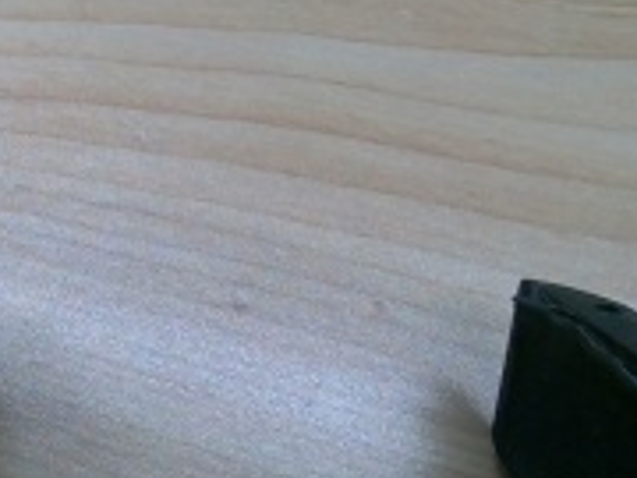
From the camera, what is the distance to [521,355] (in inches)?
3.59

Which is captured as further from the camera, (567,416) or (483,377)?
(483,377)

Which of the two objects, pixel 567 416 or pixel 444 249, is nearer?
pixel 567 416

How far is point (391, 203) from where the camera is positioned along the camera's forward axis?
4.99 inches

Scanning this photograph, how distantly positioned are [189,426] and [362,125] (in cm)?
6.0

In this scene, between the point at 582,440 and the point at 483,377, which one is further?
the point at 483,377

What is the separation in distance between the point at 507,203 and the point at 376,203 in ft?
0.068

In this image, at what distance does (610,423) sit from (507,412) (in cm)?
2.4

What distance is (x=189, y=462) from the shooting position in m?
0.098

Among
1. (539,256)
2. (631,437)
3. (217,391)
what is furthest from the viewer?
(539,256)

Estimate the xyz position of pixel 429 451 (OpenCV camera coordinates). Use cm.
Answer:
(1.4, 2.8, 10.6)

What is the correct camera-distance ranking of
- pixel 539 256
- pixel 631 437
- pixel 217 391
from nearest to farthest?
pixel 631 437
pixel 217 391
pixel 539 256

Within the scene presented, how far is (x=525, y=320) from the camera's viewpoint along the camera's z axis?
9.1cm

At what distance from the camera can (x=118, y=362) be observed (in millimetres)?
104

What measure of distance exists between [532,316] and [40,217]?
0.071m

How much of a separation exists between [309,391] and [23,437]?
0.040m

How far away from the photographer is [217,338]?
0.109 metres

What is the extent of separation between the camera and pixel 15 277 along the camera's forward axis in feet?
0.354

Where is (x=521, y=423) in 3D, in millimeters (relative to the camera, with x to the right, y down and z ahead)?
(22, 21, 91)

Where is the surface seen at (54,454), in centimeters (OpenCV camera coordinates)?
(-3.4, 2.8, 9.5)

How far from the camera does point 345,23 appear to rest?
14.7 centimetres

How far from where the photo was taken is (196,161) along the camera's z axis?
12.5cm
